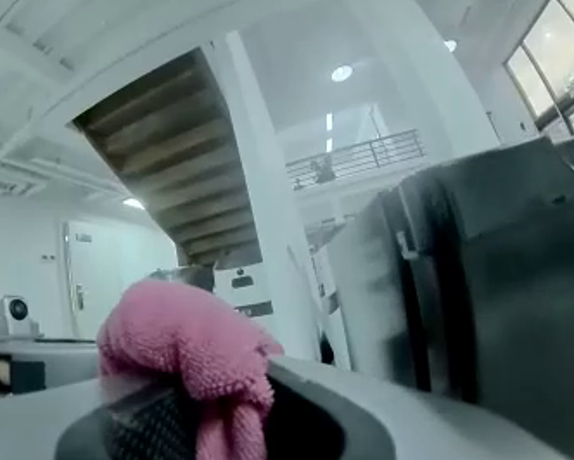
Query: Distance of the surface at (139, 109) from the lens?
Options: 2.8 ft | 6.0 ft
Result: 6.0 ft
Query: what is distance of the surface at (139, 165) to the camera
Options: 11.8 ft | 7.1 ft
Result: 7.1 ft
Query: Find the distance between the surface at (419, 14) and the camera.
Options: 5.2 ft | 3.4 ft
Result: 3.4 ft
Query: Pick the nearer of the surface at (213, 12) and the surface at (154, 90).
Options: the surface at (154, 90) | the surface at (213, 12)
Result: the surface at (213, 12)
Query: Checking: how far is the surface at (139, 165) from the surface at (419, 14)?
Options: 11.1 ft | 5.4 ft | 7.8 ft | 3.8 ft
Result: 7.8 ft
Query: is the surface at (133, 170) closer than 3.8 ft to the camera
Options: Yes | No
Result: No
